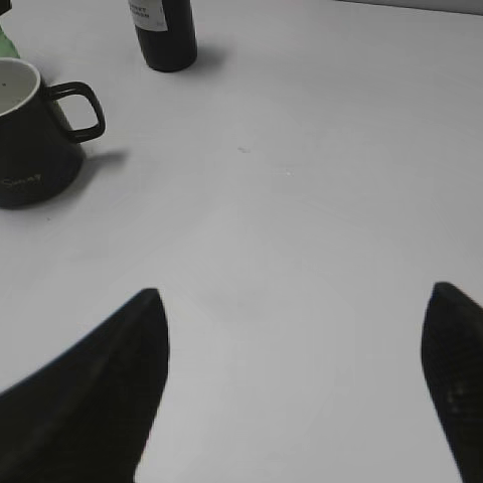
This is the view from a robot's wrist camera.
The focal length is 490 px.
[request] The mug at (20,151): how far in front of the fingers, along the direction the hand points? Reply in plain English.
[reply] About 0.261 m.
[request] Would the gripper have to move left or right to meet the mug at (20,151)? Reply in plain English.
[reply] Left!
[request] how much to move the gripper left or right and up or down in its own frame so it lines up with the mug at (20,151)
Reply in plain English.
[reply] It's 0.200 m to the left and 0.030 m down.
